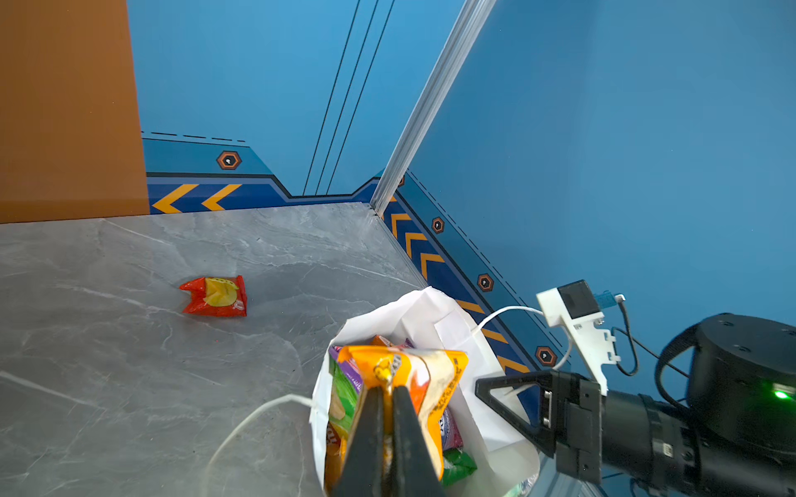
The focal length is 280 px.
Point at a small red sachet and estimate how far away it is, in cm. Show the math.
Pixel: (217, 294)
Edges: (212, 277), (214, 315)
Size in the image = sqrt((214 - 212)^2 + (315 - 277)^2) = 38 px
Real size ≈ 6.0 cm
Distance from the camera = focal length * real size / size in the image = 280 * 6.0 / 38 = 44.2 cm
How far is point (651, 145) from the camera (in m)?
0.459
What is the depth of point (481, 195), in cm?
68.9
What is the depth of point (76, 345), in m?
0.372
